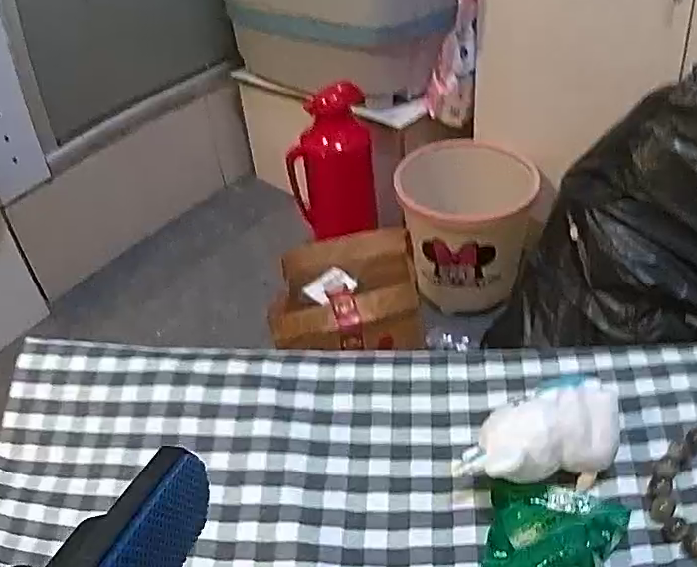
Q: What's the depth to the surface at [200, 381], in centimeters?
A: 32.7
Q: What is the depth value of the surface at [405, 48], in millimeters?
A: 988
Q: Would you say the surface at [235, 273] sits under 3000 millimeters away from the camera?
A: Yes.
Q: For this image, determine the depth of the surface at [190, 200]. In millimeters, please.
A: 1386
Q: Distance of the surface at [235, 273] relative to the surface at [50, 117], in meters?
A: 0.492
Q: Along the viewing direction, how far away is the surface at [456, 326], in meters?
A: 1.017
